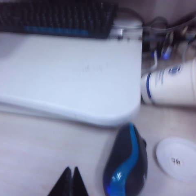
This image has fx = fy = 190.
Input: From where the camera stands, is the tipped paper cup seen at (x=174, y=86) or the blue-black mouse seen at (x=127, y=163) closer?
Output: the blue-black mouse
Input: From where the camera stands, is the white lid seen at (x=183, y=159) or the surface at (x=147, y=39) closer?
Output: the white lid seen at (x=183, y=159)
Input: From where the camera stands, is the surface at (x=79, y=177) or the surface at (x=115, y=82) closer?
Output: the surface at (x=79, y=177)
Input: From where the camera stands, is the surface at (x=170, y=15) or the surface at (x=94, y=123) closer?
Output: the surface at (x=94, y=123)
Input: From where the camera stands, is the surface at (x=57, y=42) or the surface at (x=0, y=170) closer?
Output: the surface at (x=0, y=170)
